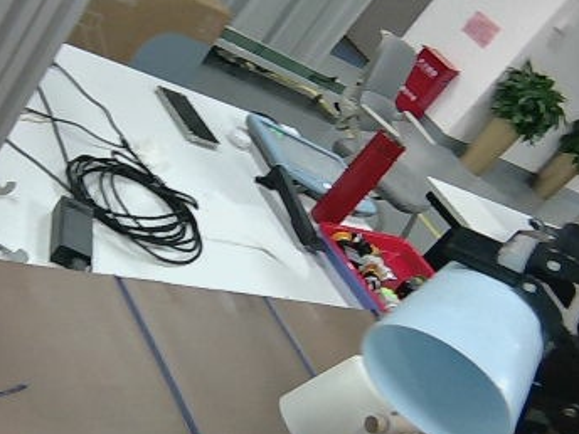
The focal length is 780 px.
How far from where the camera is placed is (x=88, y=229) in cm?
95.8

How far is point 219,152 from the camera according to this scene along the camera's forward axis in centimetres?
149.0

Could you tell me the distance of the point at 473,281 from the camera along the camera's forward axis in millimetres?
418

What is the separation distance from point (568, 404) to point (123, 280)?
0.531 metres

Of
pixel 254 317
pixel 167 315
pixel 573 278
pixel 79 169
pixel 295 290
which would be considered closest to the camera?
pixel 573 278

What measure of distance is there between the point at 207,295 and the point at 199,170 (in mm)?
477

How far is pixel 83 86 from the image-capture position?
1328 mm

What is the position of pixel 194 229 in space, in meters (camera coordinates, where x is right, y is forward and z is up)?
(-0.145, 1.178, -0.019)

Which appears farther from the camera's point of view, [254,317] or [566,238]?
[254,317]

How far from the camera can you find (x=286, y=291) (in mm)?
1241

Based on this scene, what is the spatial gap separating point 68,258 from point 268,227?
0.517 m

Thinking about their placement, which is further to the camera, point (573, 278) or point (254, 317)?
point (254, 317)

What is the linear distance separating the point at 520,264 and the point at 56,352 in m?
0.443

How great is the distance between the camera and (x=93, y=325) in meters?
0.750

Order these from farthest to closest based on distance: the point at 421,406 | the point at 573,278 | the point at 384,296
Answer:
the point at 384,296
the point at 421,406
the point at 573,278

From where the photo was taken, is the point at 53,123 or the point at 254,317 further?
the point at 53,123

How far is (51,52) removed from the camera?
565 mm

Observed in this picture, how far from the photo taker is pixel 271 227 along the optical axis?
1.382 metres

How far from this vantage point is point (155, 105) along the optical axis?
1464mm

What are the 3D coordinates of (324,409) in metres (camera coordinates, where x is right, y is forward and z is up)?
(0.029, 0.668, -0.164)

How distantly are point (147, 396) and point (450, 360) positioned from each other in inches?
15.59

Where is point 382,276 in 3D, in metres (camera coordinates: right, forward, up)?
(0.170, 1.443, -0.110)

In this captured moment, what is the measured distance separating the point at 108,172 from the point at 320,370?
437mm
